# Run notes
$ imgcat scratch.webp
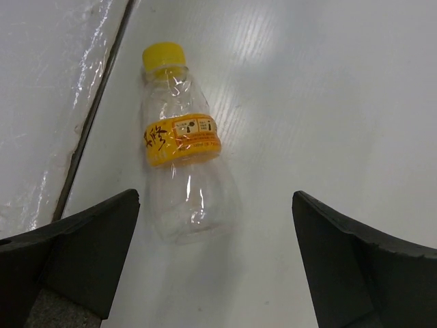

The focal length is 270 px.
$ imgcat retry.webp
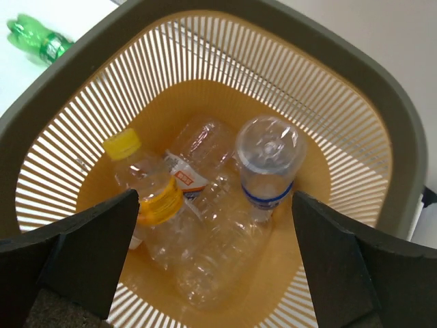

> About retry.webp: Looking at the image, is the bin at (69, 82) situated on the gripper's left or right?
The side of the gripper that the bin at (69, 82) is on is the left.
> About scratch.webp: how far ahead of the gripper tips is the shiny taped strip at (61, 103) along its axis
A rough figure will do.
Projected onto the approach axis, the distance from the fingertips to the shiny taped strip at (61, 103) comes to 92 mm.
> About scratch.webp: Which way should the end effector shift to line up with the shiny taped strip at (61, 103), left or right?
Aligning the TCP with the shiny taped strip at (61, 103) requires a shift to the left.
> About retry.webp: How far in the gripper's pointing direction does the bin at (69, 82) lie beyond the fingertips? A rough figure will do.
Looking down the gripper's axis, the fingertips are behind the bin at (69, 82) by 77 mm.
